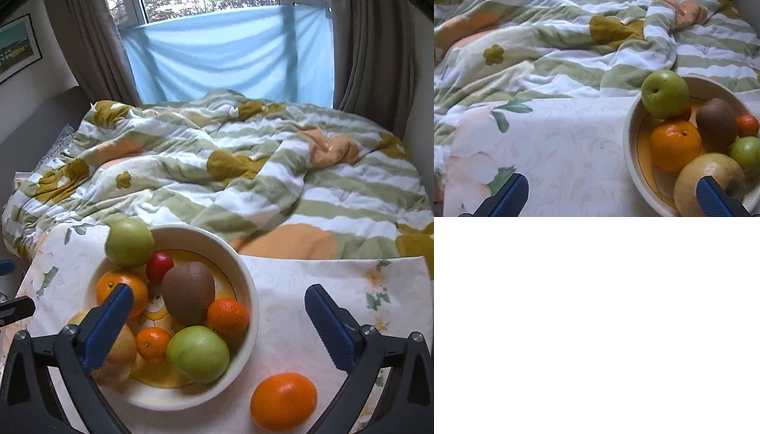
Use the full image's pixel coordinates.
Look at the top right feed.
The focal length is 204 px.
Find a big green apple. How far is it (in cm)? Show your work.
Position in the image: (664, 94)
Edge pixels: (658, 70), (672, 119)
Size in the image = √((672 - 658)² + (119 - 70)²) = 51 px
Real size ≈ 5.3 cm
Depth = focal length × real size / size in the image = 204 × 5.3 / 51 = 21.2 cm
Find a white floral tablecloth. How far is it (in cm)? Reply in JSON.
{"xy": [565, 213], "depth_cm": 19.7}
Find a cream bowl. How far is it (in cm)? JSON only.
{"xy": [631, 127], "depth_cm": 22.1}
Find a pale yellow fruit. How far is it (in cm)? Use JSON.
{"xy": [697, 169], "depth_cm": 15.6}
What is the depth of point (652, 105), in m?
0.208
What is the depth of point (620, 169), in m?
0.228
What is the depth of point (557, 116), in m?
0.255
